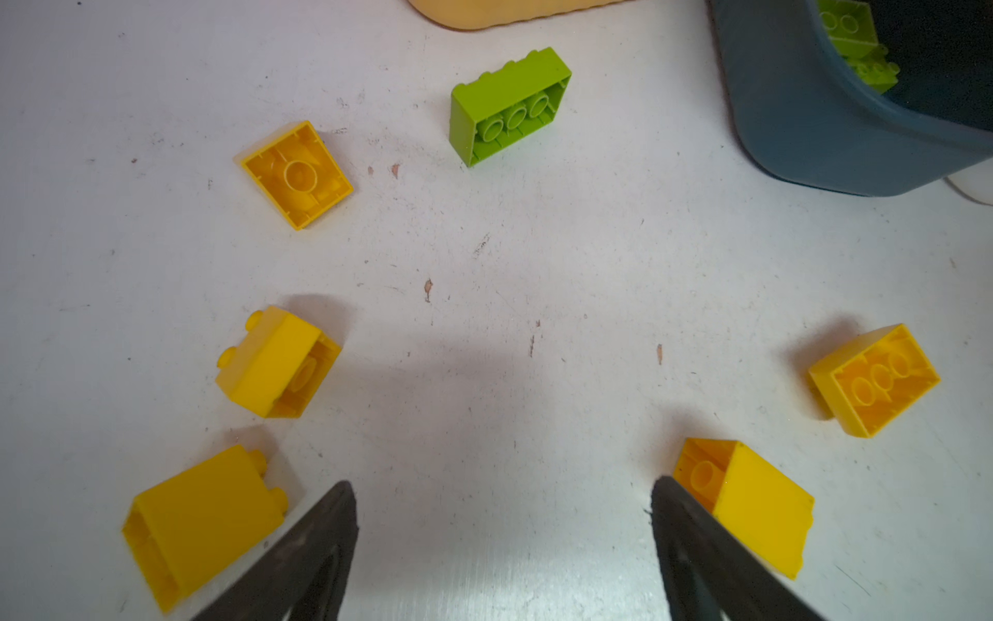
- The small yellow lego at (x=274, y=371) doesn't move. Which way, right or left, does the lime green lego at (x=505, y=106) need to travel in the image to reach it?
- left
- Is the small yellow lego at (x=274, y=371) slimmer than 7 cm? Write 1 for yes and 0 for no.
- 1
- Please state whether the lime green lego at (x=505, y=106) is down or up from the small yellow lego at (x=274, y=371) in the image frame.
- up
